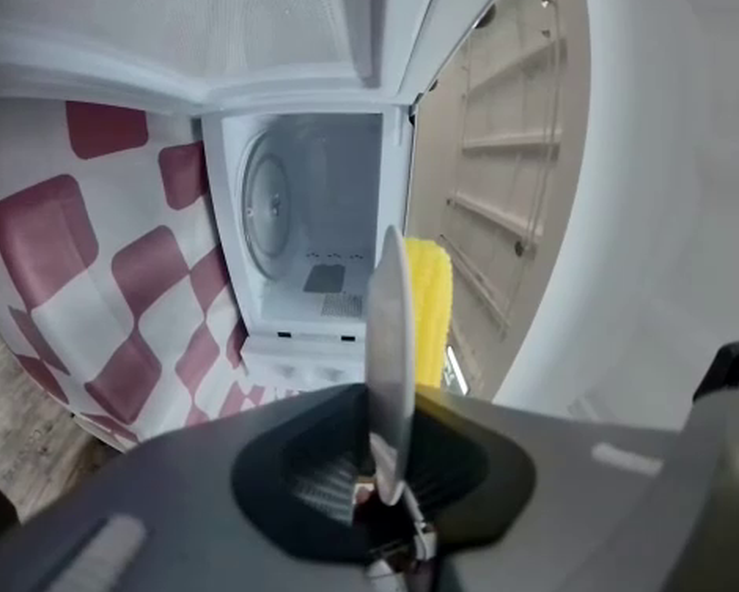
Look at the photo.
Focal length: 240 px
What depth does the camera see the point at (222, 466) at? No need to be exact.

The depth is 0.05 meters.

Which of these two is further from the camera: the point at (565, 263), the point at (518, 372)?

The point at (518, 372) is deeper.

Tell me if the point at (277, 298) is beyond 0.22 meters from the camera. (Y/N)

Y

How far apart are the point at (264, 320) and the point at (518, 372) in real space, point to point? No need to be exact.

About 2.17 meters, straight-line.

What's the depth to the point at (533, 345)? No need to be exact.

1.67 meters or so.

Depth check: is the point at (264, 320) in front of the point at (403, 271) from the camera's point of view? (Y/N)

N

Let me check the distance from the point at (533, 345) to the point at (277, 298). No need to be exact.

I get 1.98 meters.

